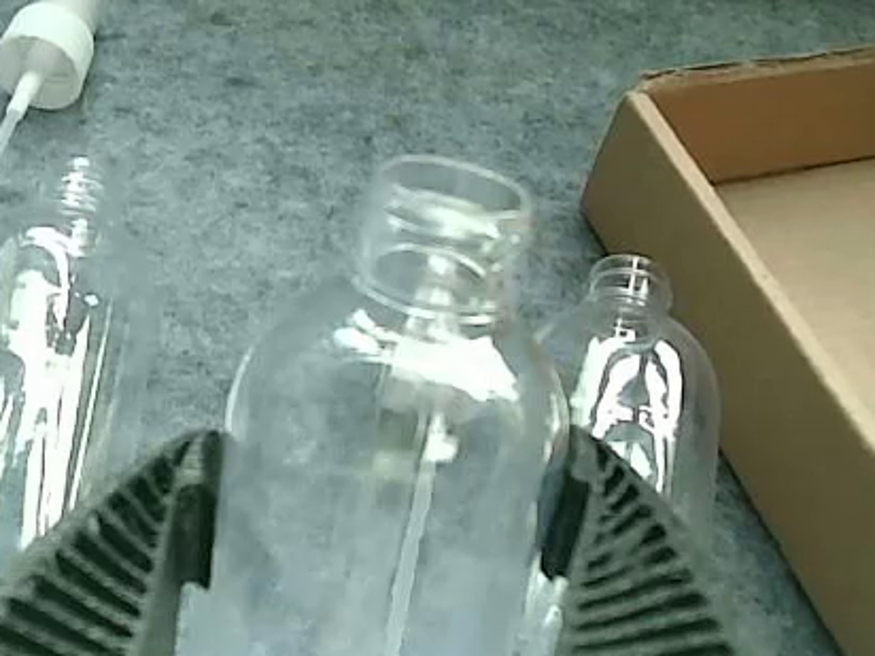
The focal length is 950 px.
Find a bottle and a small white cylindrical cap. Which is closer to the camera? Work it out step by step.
Bottle: at (398, 410), depth: about 11.9 cm
Small white cylindrical cap: at (49, 37), depth: about 24.2 cm
Comparison: 11.9 < 24.2
Closer: bottle
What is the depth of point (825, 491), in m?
0.186
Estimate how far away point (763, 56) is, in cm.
31.2
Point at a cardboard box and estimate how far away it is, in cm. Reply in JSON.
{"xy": [814, 192], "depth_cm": 27.3}
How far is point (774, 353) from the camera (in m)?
0.193
